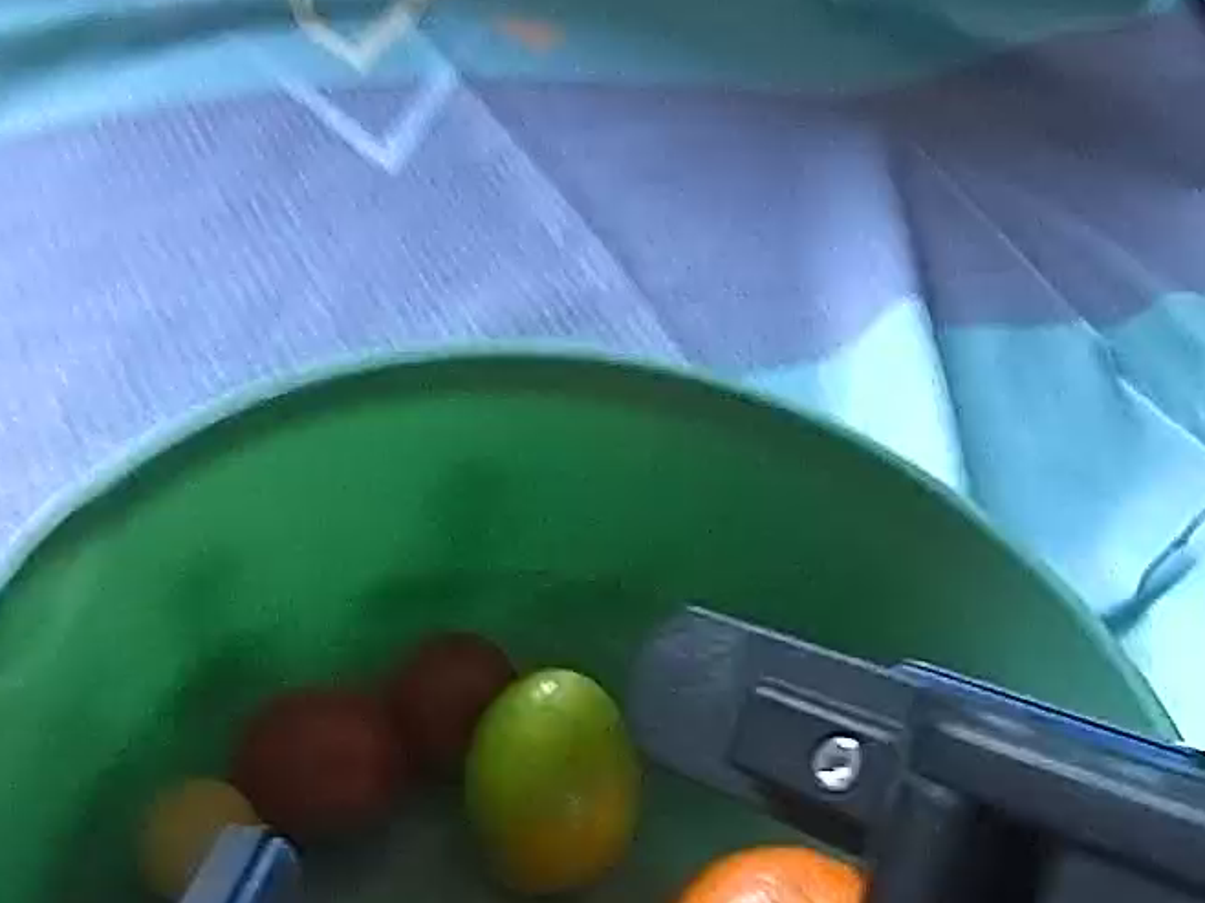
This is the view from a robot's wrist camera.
How far away from the viewer does the green fruit at (550, 770) sit (meters)? Number only.
Answer: 0.192
Width of the green fruit at (550, 770) greater than 0.05 m?
Answer: no
